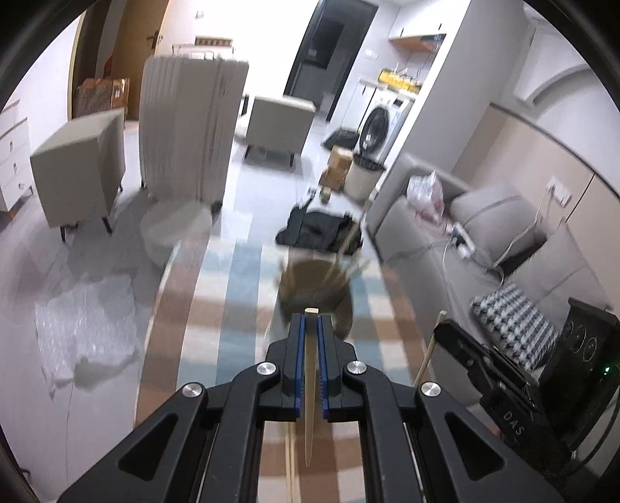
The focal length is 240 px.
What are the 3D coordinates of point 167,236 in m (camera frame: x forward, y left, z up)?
(0.686, 0.464, 0.090)

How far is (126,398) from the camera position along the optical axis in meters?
0.46

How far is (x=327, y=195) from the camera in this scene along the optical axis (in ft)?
4.68

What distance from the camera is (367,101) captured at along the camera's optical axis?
227.0 centimetres

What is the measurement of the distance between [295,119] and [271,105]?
0.628ft

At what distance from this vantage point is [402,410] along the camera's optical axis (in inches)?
2.39

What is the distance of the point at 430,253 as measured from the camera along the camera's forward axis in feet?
2.73

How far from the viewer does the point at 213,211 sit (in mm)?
1104

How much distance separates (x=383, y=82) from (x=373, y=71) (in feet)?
3.89

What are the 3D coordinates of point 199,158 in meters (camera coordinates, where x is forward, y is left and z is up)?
(0.791, 0.424, 0.412)

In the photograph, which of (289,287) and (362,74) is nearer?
(289,287)

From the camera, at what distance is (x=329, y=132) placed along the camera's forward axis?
280.8 centimetres

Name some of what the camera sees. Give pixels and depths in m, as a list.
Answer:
- table (217,309): 0.414 m
- utensil holder (316,288): 0.331 m

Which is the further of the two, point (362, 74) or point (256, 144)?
point (362, 74)

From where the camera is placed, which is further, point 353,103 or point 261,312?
point 353,103

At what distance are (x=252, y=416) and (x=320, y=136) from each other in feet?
9.52

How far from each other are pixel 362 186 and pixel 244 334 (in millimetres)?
1388

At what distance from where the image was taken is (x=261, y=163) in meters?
1.61
